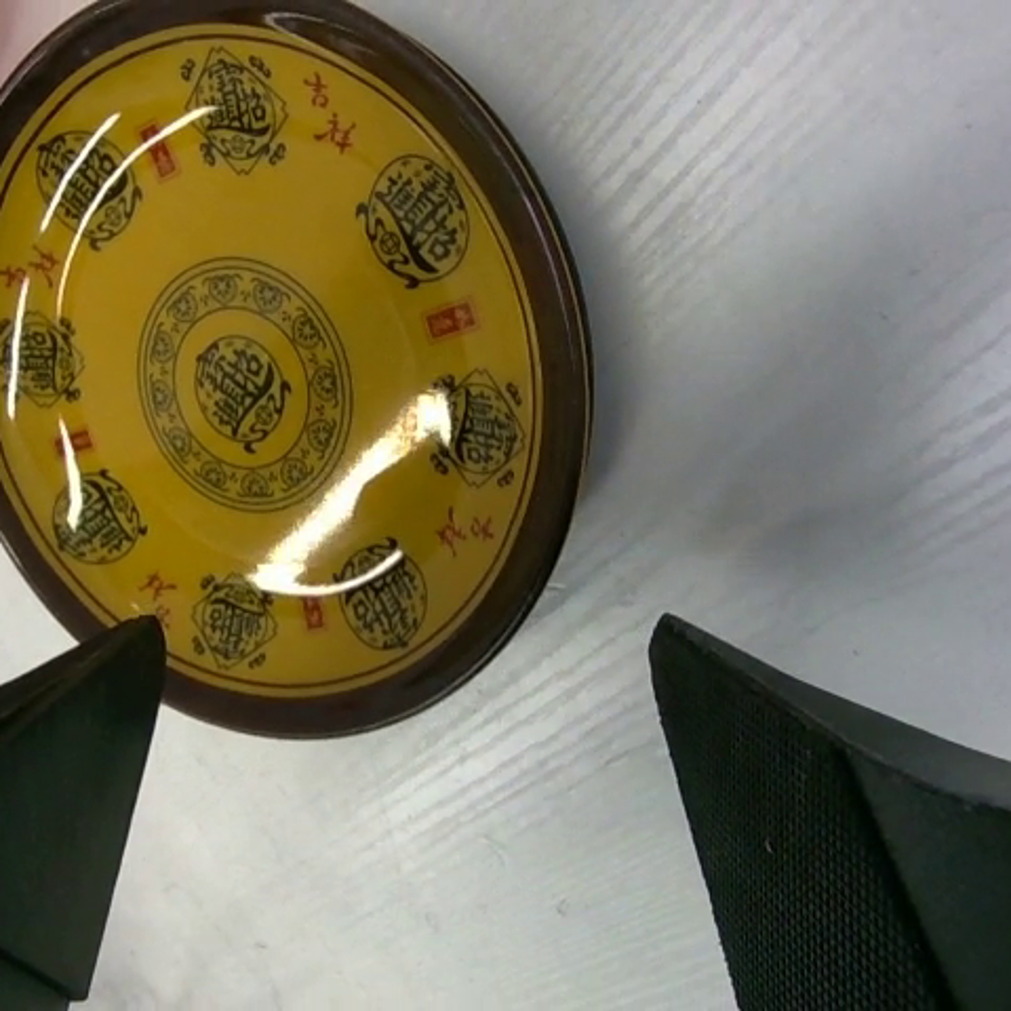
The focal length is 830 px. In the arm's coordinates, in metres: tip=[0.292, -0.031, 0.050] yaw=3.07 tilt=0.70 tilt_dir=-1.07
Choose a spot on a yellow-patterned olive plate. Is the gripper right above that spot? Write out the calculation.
Yellow-patterned olive plate: pixel (268, 338)
Going straight down, the gripper lands at: (444, 579)
Offset right in the image ≈ -0.042 m
Offset up in the image ≈ 0.046 m
Image right, in the arm's axes = (cos(yaw), sin(yaw)) = (cos(3.07), sin(3.07)) = (-0.997, 0.072)
Image up, in the arm's axes = (-sin(yaw), cos(yaw)) = (-0.072, -0.997)
Move = offset right * image right + offset up * image up = -0.042 * (-0.997, 0.072) + 0.046 * (-0.072, -0.997) = (0.039, -0.049) m
Goal = tip + move = (0.292, -0.031) + (0.039, -0.049) = (0.331, -0.080) m
Distance to move = sqrt(0.039^2 + (-0.049)^2) = 0.063 m
Lined up (within 0.02 m)? 0.063 >= 0.02, so no
